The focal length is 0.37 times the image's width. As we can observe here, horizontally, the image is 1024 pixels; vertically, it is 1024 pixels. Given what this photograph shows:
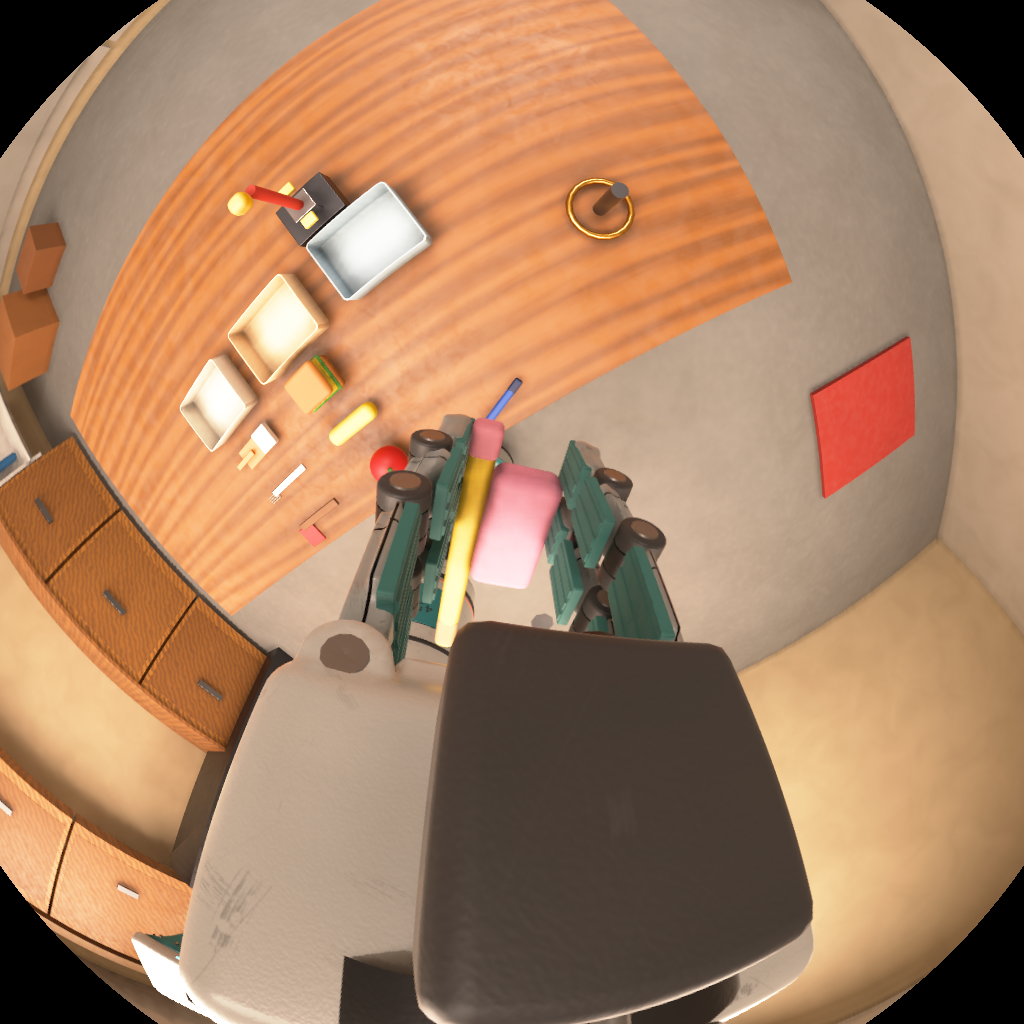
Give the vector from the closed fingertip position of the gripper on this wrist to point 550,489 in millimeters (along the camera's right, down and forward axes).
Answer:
(16, -4, 2)

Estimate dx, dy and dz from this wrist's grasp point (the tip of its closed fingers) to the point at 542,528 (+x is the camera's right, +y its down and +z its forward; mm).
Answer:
(14, 12, 11)

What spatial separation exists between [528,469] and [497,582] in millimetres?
57

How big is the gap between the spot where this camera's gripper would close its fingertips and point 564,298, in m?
0.508

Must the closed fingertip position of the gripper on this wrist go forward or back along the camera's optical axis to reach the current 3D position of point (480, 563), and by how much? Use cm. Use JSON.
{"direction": "forward", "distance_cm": 2.1}

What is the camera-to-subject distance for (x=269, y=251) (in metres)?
0.449

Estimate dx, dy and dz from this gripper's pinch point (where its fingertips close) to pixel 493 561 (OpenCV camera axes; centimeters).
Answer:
(-0.8, 2.7, 2.0)

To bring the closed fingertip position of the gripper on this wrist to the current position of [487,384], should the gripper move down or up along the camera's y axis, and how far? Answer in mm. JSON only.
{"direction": "up", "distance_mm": 209}

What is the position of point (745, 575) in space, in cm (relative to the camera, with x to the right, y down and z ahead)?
(137.5, 37.4, 189.4)

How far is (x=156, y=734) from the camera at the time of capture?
4.878 ft

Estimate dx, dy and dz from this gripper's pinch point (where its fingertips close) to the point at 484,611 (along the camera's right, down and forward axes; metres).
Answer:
(-0.150, 0.550, 1.852)

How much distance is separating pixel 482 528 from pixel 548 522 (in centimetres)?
2.9

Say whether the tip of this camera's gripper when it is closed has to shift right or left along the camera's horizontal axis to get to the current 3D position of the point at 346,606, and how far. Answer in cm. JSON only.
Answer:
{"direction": "left", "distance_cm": 3.0}

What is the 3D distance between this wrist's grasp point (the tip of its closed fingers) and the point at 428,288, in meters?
0.522

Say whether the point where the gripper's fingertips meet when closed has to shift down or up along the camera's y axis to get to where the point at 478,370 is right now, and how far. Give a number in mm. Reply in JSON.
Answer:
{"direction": "up", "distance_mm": 229}

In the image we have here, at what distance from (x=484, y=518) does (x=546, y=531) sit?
2.7cm

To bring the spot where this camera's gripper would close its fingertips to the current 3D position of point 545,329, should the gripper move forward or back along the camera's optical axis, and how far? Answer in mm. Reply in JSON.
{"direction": "forward", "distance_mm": 403}

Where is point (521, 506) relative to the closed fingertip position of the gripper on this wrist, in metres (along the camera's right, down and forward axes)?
(0.004, 0.003, 0.004)

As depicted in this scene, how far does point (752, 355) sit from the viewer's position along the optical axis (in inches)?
49.12

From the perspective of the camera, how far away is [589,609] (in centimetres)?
11.5
